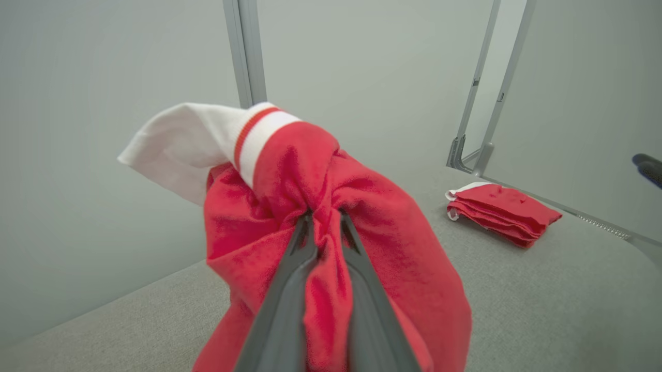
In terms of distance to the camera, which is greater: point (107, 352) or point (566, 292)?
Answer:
point (566, 292)
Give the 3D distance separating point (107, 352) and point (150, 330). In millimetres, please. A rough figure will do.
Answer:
46
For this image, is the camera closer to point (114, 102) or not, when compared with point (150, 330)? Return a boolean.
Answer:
false
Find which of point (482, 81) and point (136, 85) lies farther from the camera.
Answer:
point (482, 81)
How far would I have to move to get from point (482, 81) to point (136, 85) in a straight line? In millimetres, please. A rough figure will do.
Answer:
1205
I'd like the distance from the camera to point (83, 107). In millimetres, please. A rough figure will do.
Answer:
398
